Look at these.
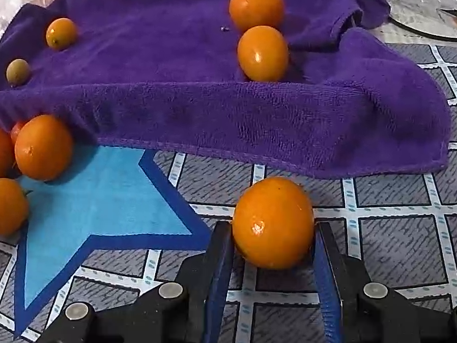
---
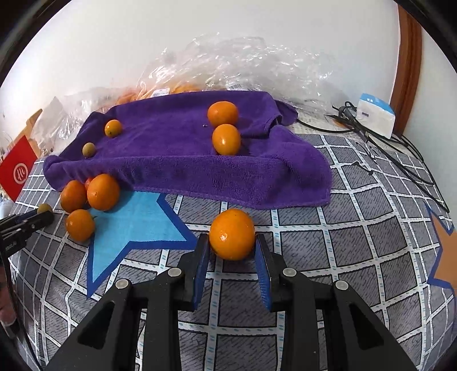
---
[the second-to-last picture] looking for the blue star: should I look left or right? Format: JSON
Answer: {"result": "left"}
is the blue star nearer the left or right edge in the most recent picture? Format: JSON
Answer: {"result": "left"}
